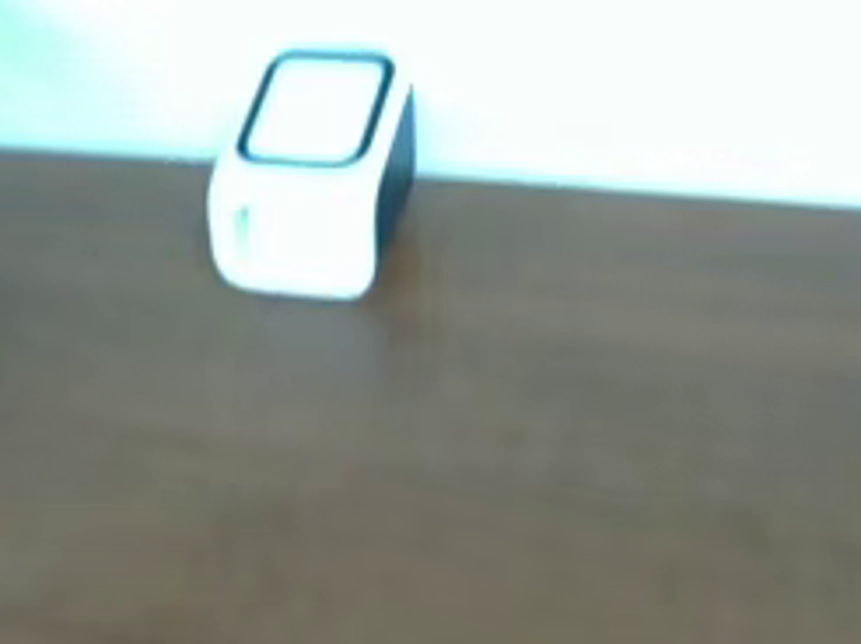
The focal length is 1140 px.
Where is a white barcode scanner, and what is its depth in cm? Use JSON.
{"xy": [313, 166], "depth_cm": 57.6}
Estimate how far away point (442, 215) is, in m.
0.658
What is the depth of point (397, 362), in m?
0.553
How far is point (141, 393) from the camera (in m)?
0.549
